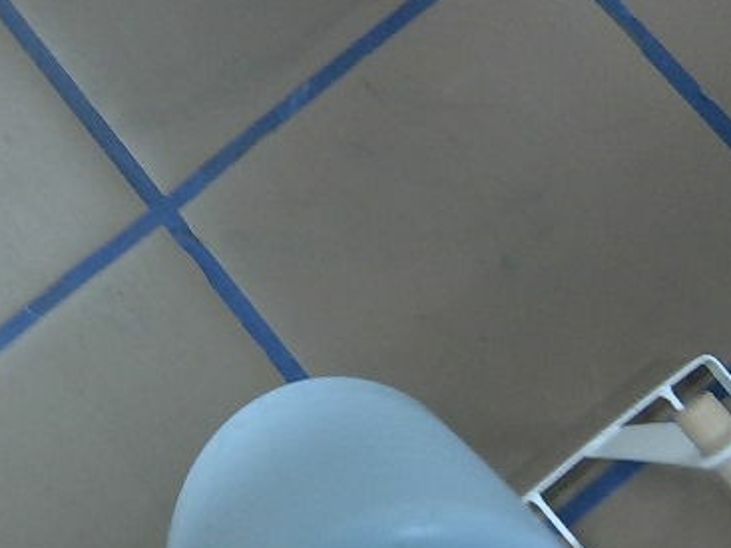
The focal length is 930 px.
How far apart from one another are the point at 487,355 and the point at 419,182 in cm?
9.3

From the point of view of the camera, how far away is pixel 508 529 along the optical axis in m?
0.121

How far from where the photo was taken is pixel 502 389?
449mm

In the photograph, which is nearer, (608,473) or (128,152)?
(608,473)

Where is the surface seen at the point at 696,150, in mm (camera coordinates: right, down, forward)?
(161, -60, 469)

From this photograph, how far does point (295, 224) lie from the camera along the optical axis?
467 millimetres

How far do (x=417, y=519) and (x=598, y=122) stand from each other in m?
0.386

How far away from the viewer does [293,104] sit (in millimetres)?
479

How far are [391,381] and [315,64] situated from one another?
16.7 centimetres

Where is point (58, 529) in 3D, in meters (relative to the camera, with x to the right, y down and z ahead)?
(-0.151, 0.125, 0.440)

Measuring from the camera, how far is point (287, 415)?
0.518 feet

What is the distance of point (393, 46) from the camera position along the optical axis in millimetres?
483

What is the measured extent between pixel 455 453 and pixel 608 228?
0.332 meters

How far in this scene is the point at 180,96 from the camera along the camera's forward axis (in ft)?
1.578

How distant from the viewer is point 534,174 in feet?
1.538

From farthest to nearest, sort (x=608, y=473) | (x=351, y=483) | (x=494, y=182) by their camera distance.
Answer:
(x=494, y=182), (x=608, y=473), (x=351, y=483)

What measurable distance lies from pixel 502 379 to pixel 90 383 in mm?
203

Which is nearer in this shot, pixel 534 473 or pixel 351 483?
pixel 351 483

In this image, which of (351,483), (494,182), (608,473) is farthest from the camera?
(494,182)

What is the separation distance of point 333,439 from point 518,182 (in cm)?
34.0

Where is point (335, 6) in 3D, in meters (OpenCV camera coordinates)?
(-0.016, -0.137, 0.488)

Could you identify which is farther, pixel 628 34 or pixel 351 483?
pixel 628 34

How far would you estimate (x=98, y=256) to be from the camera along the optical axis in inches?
18.34
